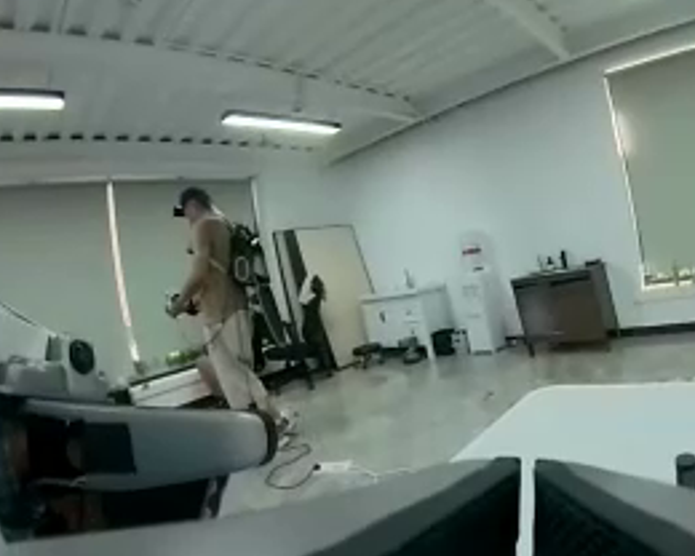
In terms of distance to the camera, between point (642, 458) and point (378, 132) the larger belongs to point (378, 132).
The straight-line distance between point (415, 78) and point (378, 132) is 1.18 m.
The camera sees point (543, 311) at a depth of 3.42 m.
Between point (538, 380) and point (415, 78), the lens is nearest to point (538, 380).
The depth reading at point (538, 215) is 3.84 m.
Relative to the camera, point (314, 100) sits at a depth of 4.13 m.
